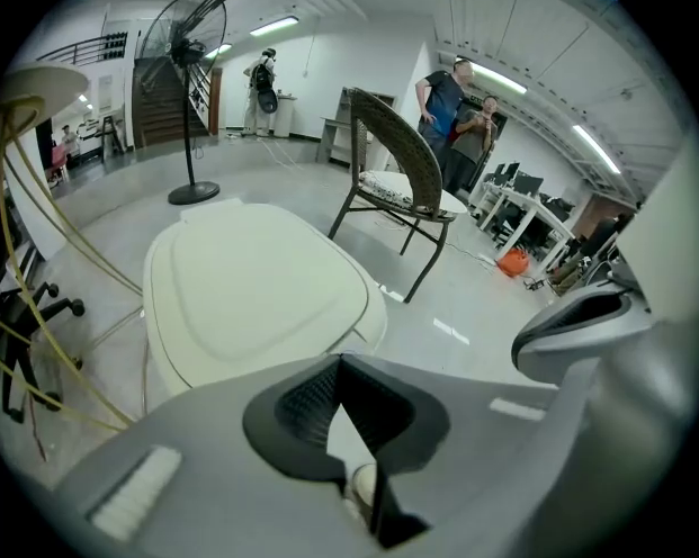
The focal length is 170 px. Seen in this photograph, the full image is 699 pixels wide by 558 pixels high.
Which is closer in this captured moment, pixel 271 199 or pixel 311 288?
pixel 311 288

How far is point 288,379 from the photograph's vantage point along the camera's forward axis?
71 millimetres

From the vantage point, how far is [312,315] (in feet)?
0.43

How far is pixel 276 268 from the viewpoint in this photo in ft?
0.50

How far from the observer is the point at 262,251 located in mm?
163

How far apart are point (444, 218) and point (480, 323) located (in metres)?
0.67

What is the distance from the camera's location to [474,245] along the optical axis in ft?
5.14

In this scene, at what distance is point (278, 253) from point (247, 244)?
0.124ft

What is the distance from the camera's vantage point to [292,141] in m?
1.92

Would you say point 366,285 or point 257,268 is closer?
point 257,268

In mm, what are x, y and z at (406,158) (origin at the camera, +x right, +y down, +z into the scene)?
(136, -278, 328)

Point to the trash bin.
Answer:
(167,358)

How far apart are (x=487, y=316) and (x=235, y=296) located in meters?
1.18

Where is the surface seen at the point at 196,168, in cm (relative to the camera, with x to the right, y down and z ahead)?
(-137.5, -99.0, 100.3)

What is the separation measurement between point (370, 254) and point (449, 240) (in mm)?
988

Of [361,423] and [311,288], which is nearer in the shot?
[361,423]

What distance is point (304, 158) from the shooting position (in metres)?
2.09

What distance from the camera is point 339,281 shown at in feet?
0.54
